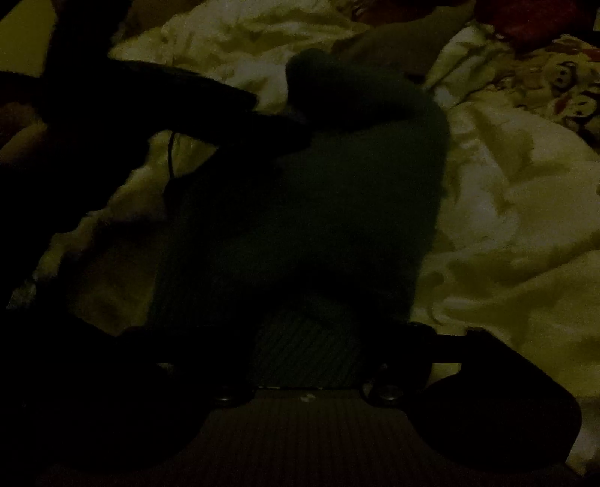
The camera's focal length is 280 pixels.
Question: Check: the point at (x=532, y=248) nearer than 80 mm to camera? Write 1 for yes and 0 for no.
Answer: 0

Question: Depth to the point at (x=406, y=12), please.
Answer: 376 mm.

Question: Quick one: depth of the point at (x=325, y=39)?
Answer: 392 mm.

